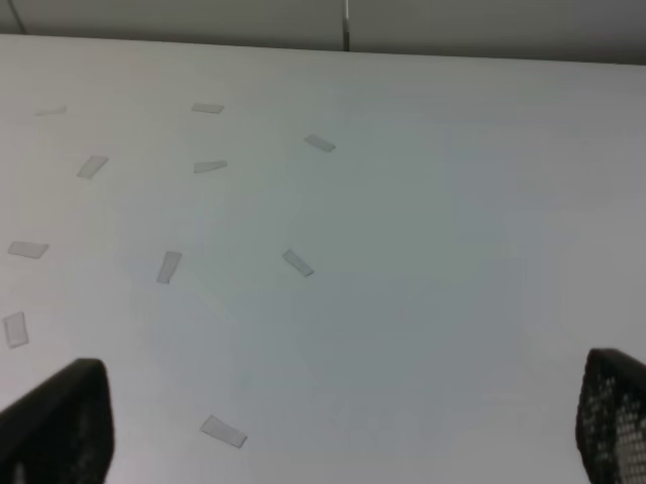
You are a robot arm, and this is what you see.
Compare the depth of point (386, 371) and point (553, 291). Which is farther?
Point (553, 291)
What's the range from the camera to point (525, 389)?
38.7 cm
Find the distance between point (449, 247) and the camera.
46.9 cm
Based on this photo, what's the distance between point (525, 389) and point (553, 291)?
8.6 cm
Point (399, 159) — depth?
54.3 cm
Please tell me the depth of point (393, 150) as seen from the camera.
55.1 cm
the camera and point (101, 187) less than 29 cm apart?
No
